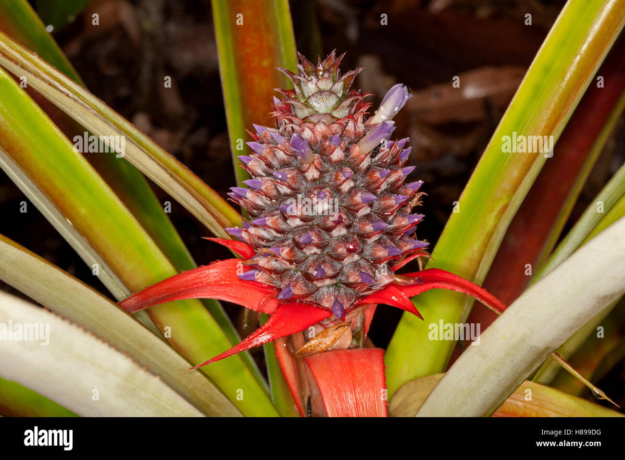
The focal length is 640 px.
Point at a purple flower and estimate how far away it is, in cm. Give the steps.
Location: (392, 103)
Opposite edges: (375, 122), (406, 86)
Size in pixels = √((406 - 375)² + (122 - 86)²) = 48 px
Physical size ≈ 1.9 cm
Distance = focal length × physical size / size in pixels = 640 × 1.9 / 48 = 25.3 cm
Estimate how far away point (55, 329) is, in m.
0.202
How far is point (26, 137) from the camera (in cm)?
26.0
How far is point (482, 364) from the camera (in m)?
0.225
